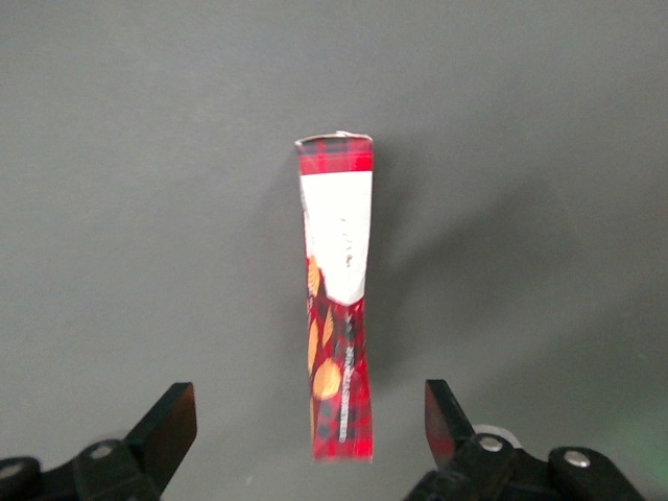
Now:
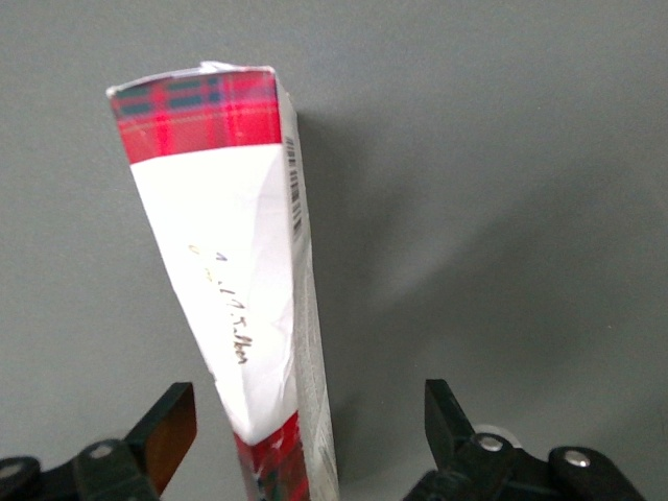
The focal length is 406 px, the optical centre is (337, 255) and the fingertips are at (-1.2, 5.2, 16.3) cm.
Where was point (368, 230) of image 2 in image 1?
[389, 212]
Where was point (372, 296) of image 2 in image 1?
[391, 257]
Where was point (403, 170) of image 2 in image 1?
[413, 177]
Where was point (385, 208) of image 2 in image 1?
[401, 199]
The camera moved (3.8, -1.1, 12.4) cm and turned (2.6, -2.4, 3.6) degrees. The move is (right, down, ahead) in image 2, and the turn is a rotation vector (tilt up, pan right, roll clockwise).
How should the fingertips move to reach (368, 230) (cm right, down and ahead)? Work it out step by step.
Same point in image 1: (389, 212)
Lens distortion: small
Without the rotation = (389, 212) rotated by (-2.6, 2.4, -3.6) degrees = (404, 227)
Shift in x = 404 − 368 = 36 px
Pixels from centre = 404 − 337 = 67 px
Depth = (focal length × move right − pixels from centre × move ahead) / shift = (406 × 3.8 − 67 × 12.4) / 36 = (1542.8 − 830.8) / 36 = 712 / 36 = 19.8 cm
Right of the camera = (x − centre x) × depth / focal length = (368 − 337) × 19.8 / 406 = 1.5 cm
Down from the camera = (y − centre y) × depth / focal length = (230 − 255) × 19.8 / 406 = -1.2 cm
Offset = (right, down, depth) − fingertips = (1.5, -1.2, 19.8) − (-1.2, 5.2, 16.3) = (2.7, -6.4, 3.5) cm
Would closing now pinch that exact spot? no
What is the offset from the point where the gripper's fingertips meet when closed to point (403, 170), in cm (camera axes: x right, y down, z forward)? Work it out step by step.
Same point in image 1: (413, 177)
Lens distortion: small
Without the rotation = (413, 177) rotated by (-2.6, 2.4, -3.6) degrees = (426, 190)
Shift in x = 426 − 403 = 23 px
Pixels from centre = 426 − 337 = 89 px
Depth = (focal length × move right − pixels from centre × move ahead) / shift = (406 × 3.8 − 89 × 12.4) / 23 = (1542.8 − 1103.6) / 23 = 439.2 / 23 = 19.1 cm
Right of the camera = (x − centre x) × depth / focal length = (403 − 337) × 19.1 / 406 = 3.1 cm
Down from the camera = (y − centre y) × depth / focal length = (170 − 255) × 19.1 / 406 = -4.0 cm
Offset = (right, down, depth) − fingertips = (3.1, -4.0, 19.1) − (-1.2, 5.2, 16.3) = (4.3, -9.2, 2.8) cm
Would closing now pinch that exact spot? no
